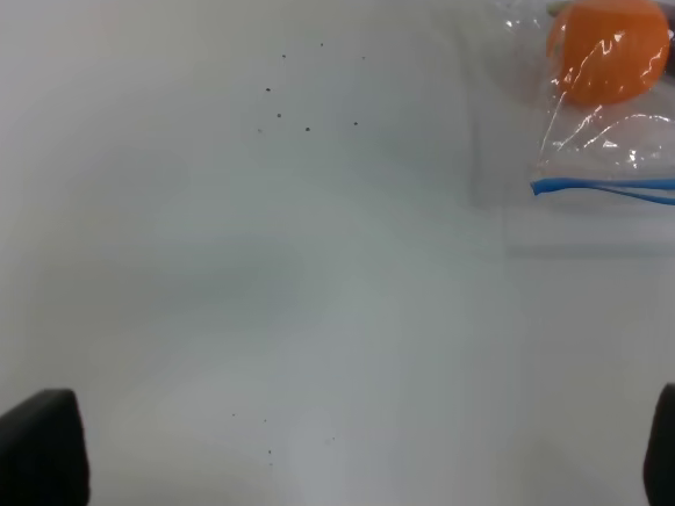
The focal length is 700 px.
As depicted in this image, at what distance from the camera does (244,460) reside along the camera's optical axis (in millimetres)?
384

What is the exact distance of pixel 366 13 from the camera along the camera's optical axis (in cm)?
50.8

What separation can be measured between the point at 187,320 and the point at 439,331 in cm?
14.8

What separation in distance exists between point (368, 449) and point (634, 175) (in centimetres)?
25.6

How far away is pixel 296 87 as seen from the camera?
48.0cm

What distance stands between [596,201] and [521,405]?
0.483 feet

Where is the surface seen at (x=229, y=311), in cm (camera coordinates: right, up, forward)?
(-6.4, -3.5, 41.6)

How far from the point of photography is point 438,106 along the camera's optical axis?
48.0 cm

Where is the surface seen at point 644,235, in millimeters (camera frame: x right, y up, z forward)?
(195, 11, 452)

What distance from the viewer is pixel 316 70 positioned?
1.595ft

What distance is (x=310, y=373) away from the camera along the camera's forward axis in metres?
0.404

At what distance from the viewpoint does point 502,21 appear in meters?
0.511

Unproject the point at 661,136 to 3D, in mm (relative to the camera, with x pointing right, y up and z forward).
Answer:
(221, 80, 486)

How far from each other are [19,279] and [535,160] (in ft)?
1.082

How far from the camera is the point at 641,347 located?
422mm

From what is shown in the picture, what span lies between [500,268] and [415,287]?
0.055m

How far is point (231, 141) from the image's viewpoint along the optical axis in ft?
1.514

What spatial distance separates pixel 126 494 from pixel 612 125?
1.262 ft
